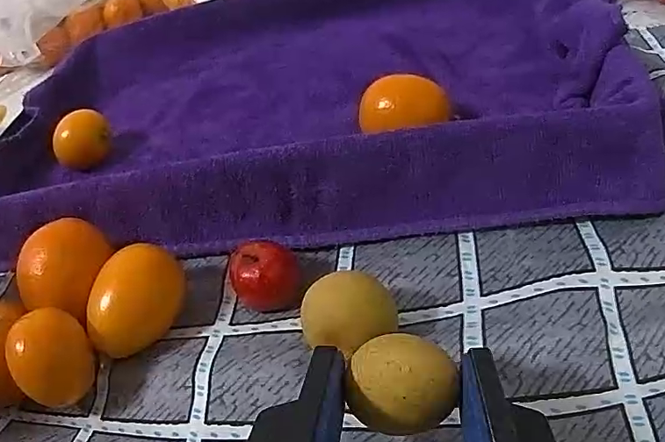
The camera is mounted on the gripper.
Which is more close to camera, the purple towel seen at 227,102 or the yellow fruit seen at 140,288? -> yellow fruit
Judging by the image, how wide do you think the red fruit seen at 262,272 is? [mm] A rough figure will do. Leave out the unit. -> 24
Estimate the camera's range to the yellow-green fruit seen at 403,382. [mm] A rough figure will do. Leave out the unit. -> 109
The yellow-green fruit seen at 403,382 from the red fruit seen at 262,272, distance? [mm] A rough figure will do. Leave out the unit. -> 77
